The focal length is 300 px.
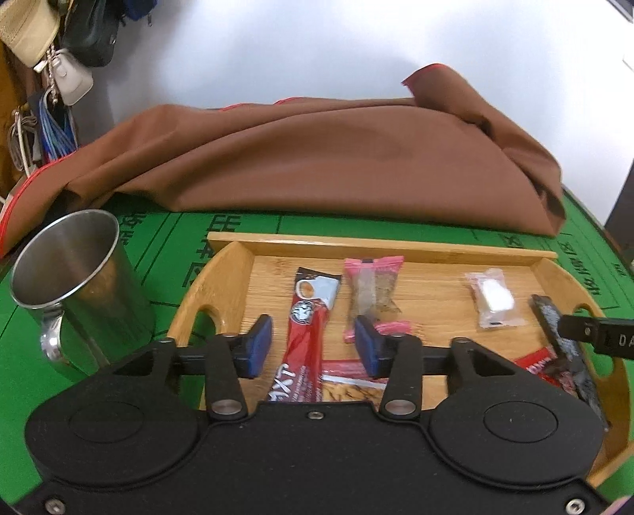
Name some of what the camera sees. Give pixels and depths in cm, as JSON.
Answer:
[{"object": "peanut pack", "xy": [353, 386], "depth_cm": 16.0}, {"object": "white sweet", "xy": [493, 299], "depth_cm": 20.8}, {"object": "bamboo tray", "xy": [416, 246], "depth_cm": 25.6}, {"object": "red coffee stick packet", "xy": [307, 337], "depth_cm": 18.2}, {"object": "brown cloth", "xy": [317, 159], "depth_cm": 32.9}, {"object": "pink-ended bar", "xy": [373, 291], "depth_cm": 20.0}]

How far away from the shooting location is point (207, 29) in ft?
1.937

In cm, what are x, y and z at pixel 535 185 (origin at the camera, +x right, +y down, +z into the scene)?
(35.7, -10.5, 37.6)

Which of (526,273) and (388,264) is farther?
(526,273)

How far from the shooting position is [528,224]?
0.323m

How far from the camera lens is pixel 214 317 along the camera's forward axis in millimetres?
191

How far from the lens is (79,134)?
2.447 ft

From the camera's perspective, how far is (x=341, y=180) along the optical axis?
320 mm

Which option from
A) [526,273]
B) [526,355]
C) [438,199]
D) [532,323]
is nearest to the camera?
[526,355]

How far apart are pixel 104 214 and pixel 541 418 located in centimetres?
24.2

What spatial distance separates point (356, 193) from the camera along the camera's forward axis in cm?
31.3

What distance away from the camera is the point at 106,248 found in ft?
0.582

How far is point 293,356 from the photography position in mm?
170

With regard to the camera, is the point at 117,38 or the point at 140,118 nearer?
the point at 140,118

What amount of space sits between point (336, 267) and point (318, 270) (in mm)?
15

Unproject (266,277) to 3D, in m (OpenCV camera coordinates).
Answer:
(-0.040, 0.022, 0.239)

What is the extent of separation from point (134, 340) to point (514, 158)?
1.849 feet

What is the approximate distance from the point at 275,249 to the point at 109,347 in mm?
156
